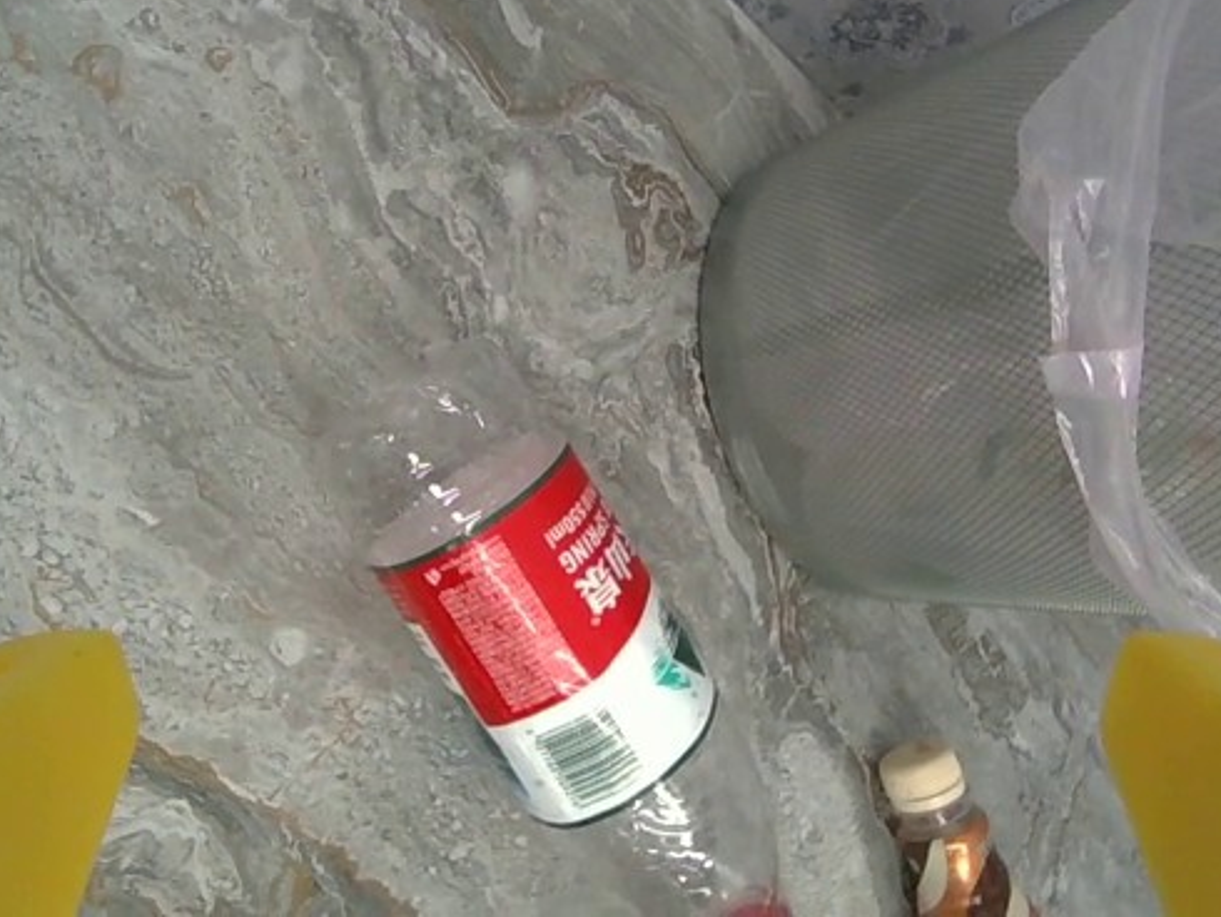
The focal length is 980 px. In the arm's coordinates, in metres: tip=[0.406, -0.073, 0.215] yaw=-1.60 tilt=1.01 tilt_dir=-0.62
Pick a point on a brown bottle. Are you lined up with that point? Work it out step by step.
Brown bottle: pixel (958, 878)
Going straight down, the gripper lands at: (79, 665)
Offset right in the image ≈ 0.325 m
Offset up in the image ≈ -0.081 m
Image right, in the arm's axes = (cos(yaw), sin(yaw)) = (cos(-1.60), sin(-1.60)) = (-0.029, -1.000)
Image up, in the arm's axes = (-sin(yaw), cos(yaw)) = (1.000, -0.029)
Move = offset right · image right + offset up · image up = 0.325 · (-0.029, -1.000) + (-0.081) · (1.000, -0.029) = (-0.090, -0.323) m
New position = tip + move = (0.406, -0.073) + (-0.090, -0.323) = (0.316, -0.396) m
Distance to move = √((-0.090)² + (-0.323)²) = 0.335 m
Lined up (within 0.02 m)? 0.335 ≥ 0.02, so no
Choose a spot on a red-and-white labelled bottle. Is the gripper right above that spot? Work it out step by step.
Red-and-white labelled bottle: pixel (517, 579)
Going straight down, the gripper lands at: (79, 665)
Offset right in the image ≈ 0.087 m
Offset up in the image ≈ 0.022 m
Image right, in the arm's axes = (cos(yaw), sin(yaw)) = (cos(-1.60), sin(-1.60)) = (-0.029, -1.000)
Image up, in the arm's axes = (-sin(yaw), cos(yaw)) = (1.000, -0.029)
Move = offset right · image right + offset up · image up = 0.087 · (-0.029, -1.000) + 0.022 · (1.000, -0.029) = (0.019, -0.088) m
New position = tip + move = (0.406, -0.073) + (0.019, -0.088) = (0.425, -0.161) m
Distance to move = √(0.019² + (-0.088)²) = 0.090 m
Lined up (within 0.02 m)? 0.090 ≥ 0.02, so no
